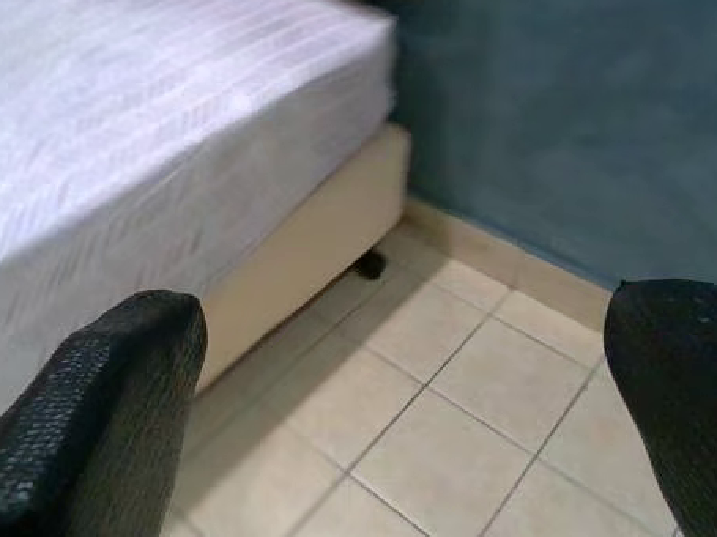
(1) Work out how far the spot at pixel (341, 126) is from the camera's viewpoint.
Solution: Looks like 0.861 meters.
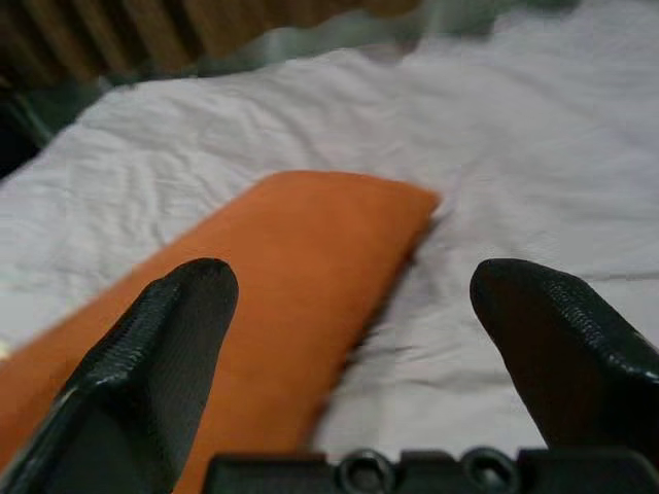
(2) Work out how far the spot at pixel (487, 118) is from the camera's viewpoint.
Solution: Looks like 0.604 meters.
